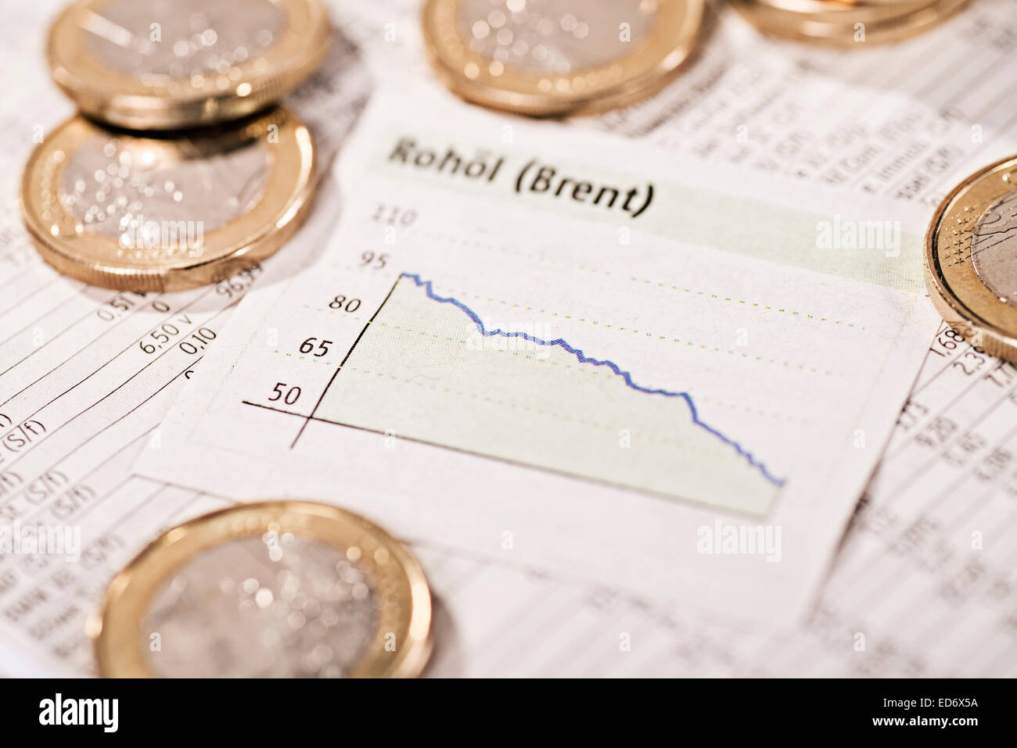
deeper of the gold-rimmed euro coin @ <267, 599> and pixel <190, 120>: pixel <190, 120>
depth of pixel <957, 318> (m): 0.113
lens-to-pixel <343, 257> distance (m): 0.124
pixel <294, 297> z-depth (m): 0.122
